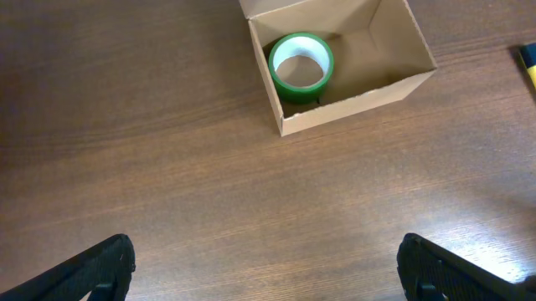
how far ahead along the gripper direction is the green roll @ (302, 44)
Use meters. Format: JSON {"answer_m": 0.351}
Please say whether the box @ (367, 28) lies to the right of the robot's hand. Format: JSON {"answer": true}
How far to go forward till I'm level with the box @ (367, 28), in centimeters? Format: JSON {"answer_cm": 41.1}
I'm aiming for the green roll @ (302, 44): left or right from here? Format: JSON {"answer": "right"}
